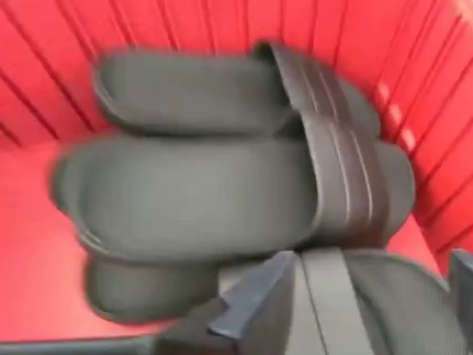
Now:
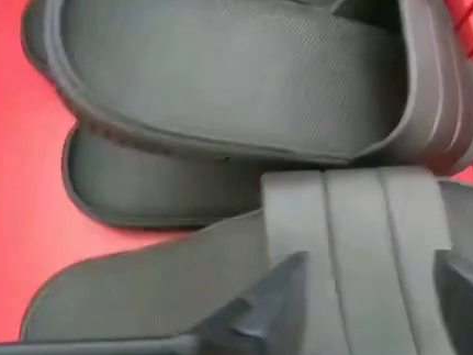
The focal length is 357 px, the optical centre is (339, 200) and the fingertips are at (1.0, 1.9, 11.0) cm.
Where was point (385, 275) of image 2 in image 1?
[311, 339]
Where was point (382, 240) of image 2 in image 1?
[307, 312]
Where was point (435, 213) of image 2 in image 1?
[345, 286]
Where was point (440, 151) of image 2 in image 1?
[362, 226]
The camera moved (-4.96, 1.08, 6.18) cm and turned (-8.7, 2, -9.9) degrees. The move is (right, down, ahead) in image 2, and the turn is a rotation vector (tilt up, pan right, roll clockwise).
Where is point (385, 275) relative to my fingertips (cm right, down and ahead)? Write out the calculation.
Match in image 1: (311, 339)
Lens distortion: small
With the camera's turn undone = (311, 339) rotated by (8.7, -2, 9.9) degrees = (282, 273)
Parallax in x = 282 - 385 = -103 px
Pixels from centre = 282 - 339 = -57 px
Depth = (focal length * move right - pixels from centre * move ahead) / parallax = (357 * (-4.96) - (-57) * 6.18) / (-103) = (-1770.72 - (-352.26)) / (-103) = -1418.46 / (-103) = 13.8 cm
Right of the camera = (x - centre x) * depth / focal length = (385 - 339) * 13.8 / 357 = 1.8 cm
Down from the camera = (y - centre y) * depth / focal length = (275 - 200) * 13.8 / 357 = 2.9 cm
Offset = (right, down, depth) - fingertips = (1.8, 2.9, 13.8) - (1.0, 1.9, 11.0) = (0.8, 1.0, 2.8) cm
Between the fingers? no
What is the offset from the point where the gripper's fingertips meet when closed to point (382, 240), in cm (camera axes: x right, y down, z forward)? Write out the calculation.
Match in image 1: (307, 312)
Lens distortion: small
With the camera's turn undone = (307, 312) rotated by (8.7, -2, 9.9) degrees = (282, 247)
Parallax in x = 282 - 382 = -100 px
Pixels from centre = 282 - 339 = -57 px
Depth = (focal length * move right - pixels from centre * move ahead) / parallax = (357 * (-4.96) - (-57) * 6.18) / (-100) = (-1770.72 - (-352.26)) / (-100) = -1418.46 / (-100) = 14.2 cm
Right of the camera = (x - centre x) * depth / focal length = (382 - 339) * 14.2 / 357 = 1.7 cm
Down from the camera = (y - centre y) * depth / focal length = (240 - 200) * 14.2 / 357 = 1.6 cm
Offset = (right, down, depth) - fingertips = (1.7, 1.6, 14.2) - (1.0, 1.9, 11.0) = (0.7, -0.3, 3.2) cm
Between the fingers? no
